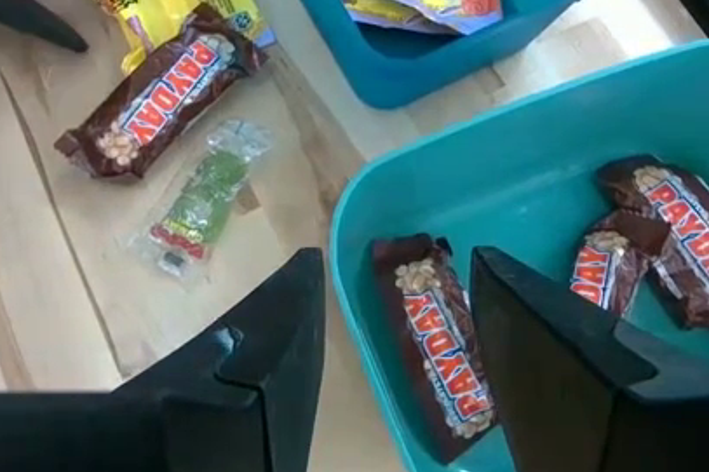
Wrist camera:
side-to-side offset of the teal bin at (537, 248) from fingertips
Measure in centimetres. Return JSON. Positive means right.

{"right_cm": 7.6}

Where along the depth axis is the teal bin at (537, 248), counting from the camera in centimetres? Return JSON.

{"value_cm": 27.6}

